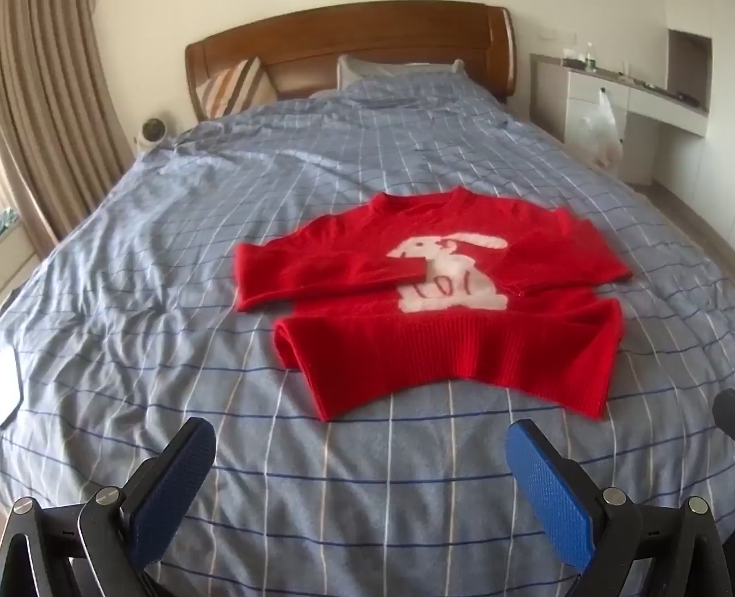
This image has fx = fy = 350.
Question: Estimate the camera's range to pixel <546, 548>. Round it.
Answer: Roughly 19 centimetres

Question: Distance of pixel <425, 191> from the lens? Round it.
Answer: Roughly 58 centimetres

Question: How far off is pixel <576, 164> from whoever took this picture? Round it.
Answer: Roughly 66 centimetres

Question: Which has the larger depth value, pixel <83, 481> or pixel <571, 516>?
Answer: Pixel <83, 481>

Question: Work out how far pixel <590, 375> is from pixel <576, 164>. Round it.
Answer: Roughly 63 centimetres

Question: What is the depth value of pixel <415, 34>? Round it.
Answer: Roughly 143 centimetres

